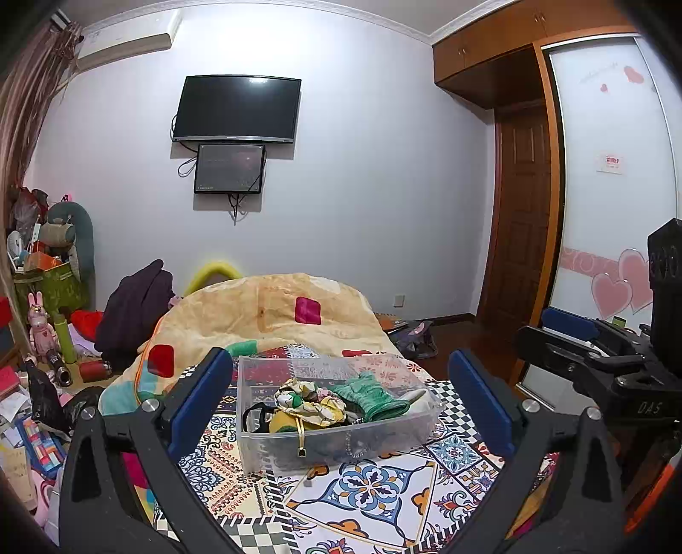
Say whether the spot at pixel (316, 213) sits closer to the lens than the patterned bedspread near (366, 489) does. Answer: no
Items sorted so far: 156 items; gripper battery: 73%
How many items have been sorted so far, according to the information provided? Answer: 156 items
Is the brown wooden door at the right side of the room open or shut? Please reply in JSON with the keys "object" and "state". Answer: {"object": "brown wooden door", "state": "shut"}
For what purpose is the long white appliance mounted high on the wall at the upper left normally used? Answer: It is an air conditioner, which is normally used to cool or heat the air in a room.
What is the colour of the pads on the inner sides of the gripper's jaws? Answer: The pads are dark blue.
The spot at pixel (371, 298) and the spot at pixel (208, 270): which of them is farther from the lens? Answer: the spot at pixel (371, 298)
